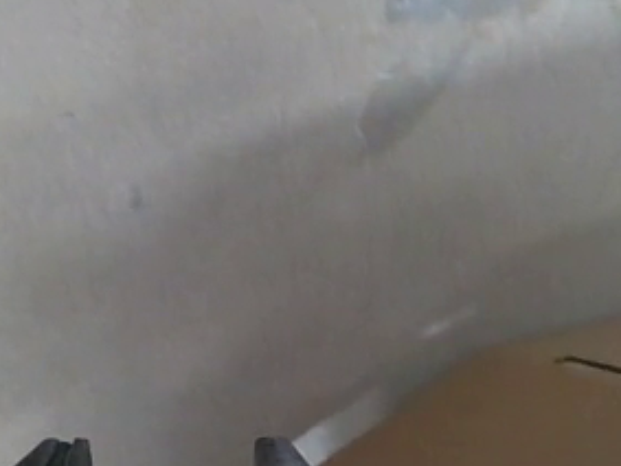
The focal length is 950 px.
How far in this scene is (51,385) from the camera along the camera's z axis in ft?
0.63

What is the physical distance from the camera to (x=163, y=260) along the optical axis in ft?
0.65

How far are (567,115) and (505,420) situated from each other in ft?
0.26

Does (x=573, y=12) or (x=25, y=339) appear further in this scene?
(x=573, y=12)

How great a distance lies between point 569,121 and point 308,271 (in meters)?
0.07

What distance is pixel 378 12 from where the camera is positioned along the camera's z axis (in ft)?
0.69

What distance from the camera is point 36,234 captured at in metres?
0.19

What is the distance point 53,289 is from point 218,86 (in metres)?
0.05

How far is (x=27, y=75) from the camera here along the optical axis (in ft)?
0.61

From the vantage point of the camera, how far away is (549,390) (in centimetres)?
19.1

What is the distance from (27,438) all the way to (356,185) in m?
0.09

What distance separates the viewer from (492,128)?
225 mm

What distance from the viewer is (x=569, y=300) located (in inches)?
9.32

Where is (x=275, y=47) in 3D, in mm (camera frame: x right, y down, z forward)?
(-8, -39, 204)

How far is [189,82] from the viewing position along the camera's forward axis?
19.8 centimetres

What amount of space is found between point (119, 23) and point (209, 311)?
63 millimetres

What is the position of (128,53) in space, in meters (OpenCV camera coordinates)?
(-0.038, -0.036, 0.193)

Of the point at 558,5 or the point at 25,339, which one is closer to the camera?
the point at 25,339

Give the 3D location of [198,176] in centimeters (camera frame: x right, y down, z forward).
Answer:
(-2.4, -1.2, 20.0)

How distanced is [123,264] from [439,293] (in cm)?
7.5
